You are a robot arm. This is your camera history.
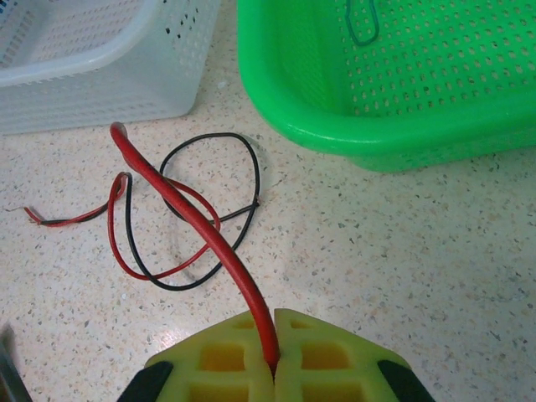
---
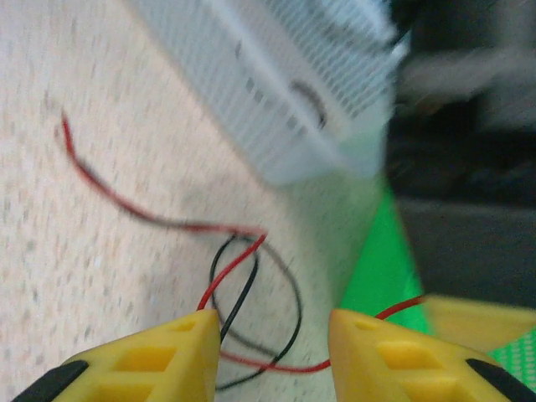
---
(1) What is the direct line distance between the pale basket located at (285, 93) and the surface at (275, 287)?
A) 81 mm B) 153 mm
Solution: B)
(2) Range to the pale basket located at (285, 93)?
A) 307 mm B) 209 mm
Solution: B)
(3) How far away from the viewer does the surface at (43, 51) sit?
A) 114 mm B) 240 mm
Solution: B)
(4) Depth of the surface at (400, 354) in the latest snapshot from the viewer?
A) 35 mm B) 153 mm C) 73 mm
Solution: C)
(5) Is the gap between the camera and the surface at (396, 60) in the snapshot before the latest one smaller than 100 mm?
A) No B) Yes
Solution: A)
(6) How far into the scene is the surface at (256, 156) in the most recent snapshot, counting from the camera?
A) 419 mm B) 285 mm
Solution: B)
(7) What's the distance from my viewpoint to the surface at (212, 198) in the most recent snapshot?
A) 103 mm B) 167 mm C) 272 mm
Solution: C)
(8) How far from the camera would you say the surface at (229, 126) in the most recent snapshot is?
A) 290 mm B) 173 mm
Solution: A)
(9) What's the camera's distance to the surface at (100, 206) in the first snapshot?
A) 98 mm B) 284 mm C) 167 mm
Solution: B)
